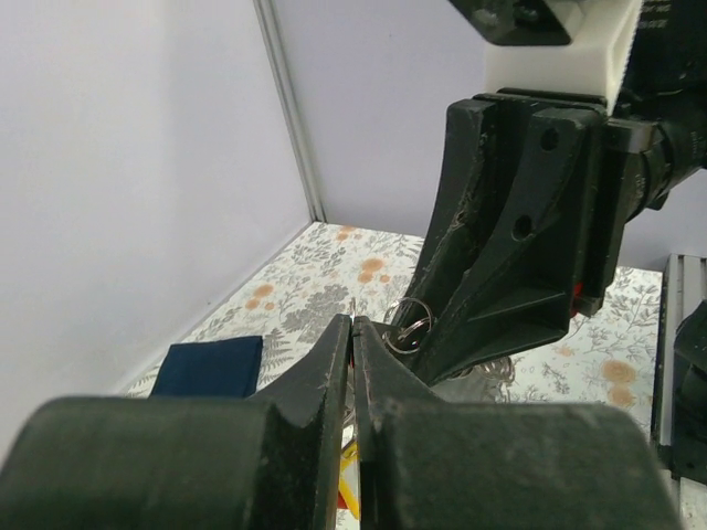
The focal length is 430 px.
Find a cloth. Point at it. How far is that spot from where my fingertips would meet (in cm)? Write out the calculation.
Where the fingertips would meet: pixel (345, 324), depth ≈ 14.9 cm
Cloth: pixel (222, 369), depth ≈ 65.5 cm
Ahead = object depth - fingertip depth = 65.5 - 14.9 = 50.6 cm
Right of the fingertips ≈ -20.0 cm
Down from the fingertips ≈ 13.2 cm
Distance = √(ahead² + right² + down²) = √(50.6² + (-20.0)² + 13.2²) = 56.0 cm
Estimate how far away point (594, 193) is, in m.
0.17
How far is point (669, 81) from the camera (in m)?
0.19
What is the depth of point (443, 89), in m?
0.75
